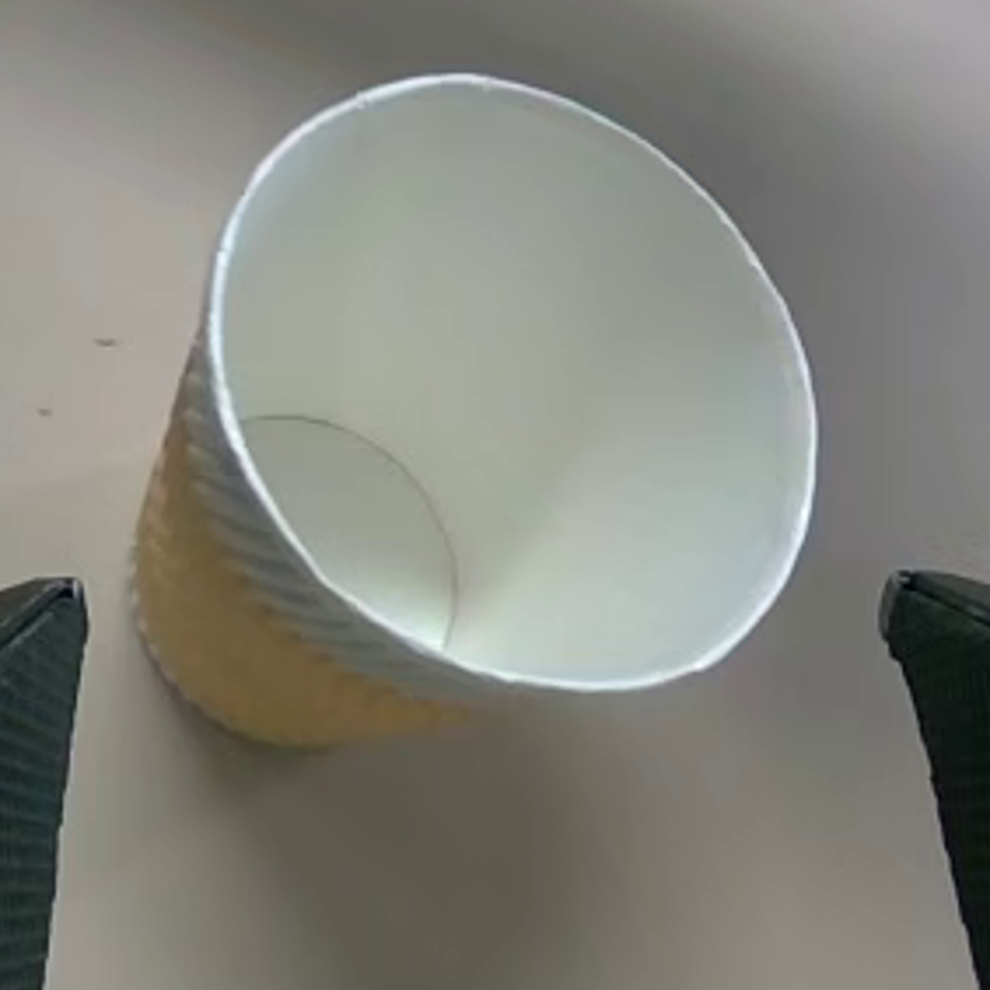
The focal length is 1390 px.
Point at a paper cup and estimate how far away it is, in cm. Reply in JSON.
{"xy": [484, 460], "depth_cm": 21.5}
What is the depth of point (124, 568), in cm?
21.5
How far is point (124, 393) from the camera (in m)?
0.224
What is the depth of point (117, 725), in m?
0.207
